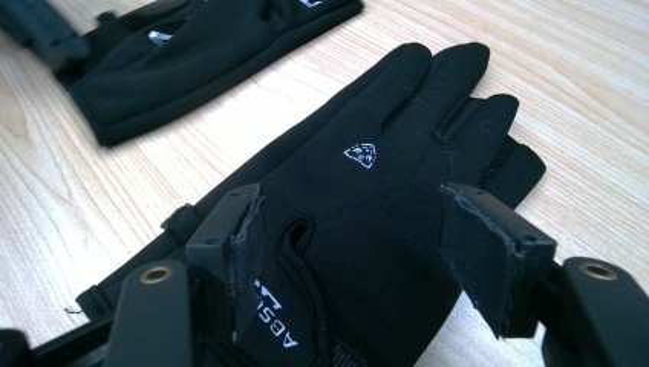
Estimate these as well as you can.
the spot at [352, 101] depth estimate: 0.162m
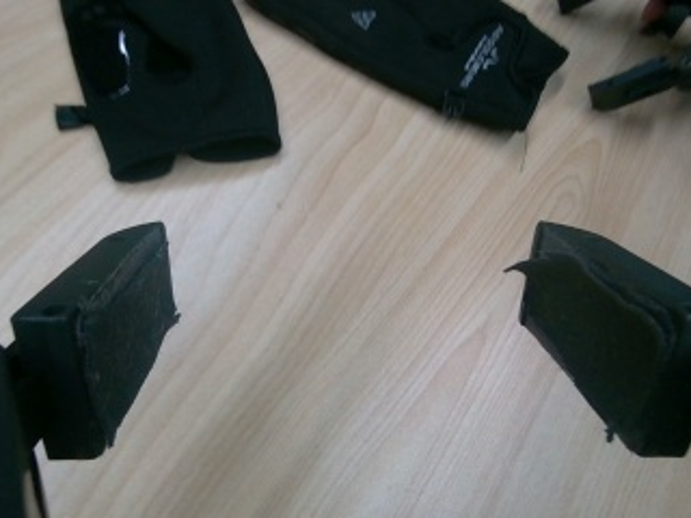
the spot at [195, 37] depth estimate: 0.248m
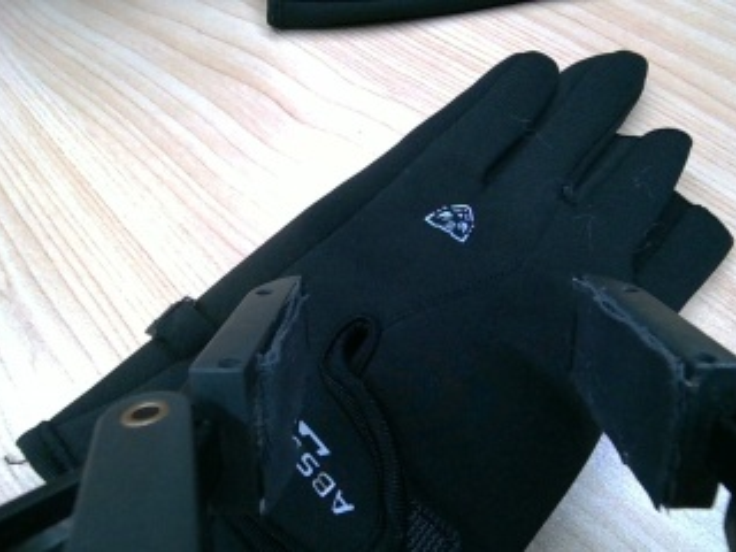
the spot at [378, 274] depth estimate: 0.126m
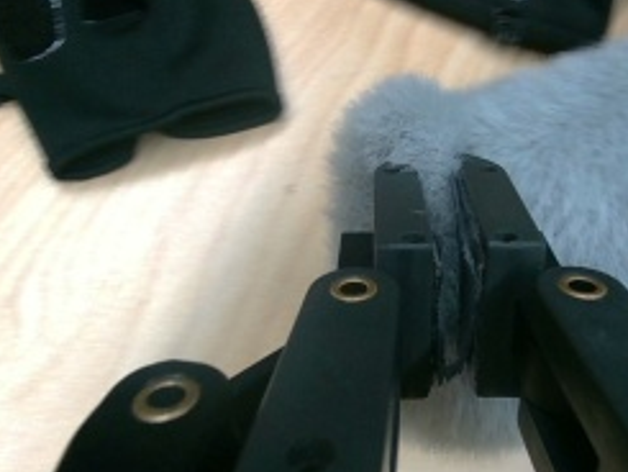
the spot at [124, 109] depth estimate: 0.200m
